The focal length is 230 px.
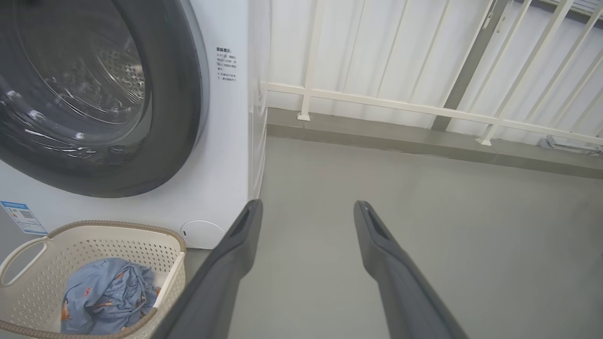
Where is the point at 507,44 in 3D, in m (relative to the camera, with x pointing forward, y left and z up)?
(1.053, -0.988, 0.687)

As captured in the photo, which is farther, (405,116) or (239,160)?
(405,116)

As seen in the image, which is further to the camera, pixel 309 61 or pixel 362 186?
pixel 309 61

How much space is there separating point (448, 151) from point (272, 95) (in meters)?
1.04

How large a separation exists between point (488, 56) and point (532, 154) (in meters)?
0.66

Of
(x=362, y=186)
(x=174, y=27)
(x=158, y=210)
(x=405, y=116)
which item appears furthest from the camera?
(x=405, y=116)

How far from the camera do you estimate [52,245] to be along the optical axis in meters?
0.47

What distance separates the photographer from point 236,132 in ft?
1.38

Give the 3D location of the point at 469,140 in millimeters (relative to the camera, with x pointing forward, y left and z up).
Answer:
(1399, -1037, 296)

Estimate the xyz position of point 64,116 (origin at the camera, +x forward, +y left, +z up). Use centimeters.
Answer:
(44.2, 46.0, 14.1)

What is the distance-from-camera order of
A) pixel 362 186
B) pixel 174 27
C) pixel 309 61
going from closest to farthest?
1. pixel 174 27
2. pixel 362 186
3. pixel 309 61

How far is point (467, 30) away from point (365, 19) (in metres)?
0.53

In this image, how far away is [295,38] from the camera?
1.15 m

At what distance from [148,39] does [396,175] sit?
102.6 cm

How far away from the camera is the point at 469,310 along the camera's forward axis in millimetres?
602

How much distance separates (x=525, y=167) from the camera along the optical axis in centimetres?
133.9

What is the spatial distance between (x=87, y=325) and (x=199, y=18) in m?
0.54

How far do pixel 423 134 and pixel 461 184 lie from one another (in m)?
0.40

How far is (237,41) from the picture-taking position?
33.8cm

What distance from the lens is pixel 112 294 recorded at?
420 mm

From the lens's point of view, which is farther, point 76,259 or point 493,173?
point 493,173

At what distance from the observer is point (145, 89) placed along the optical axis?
1.157 ft

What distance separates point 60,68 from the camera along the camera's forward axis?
39.6cm
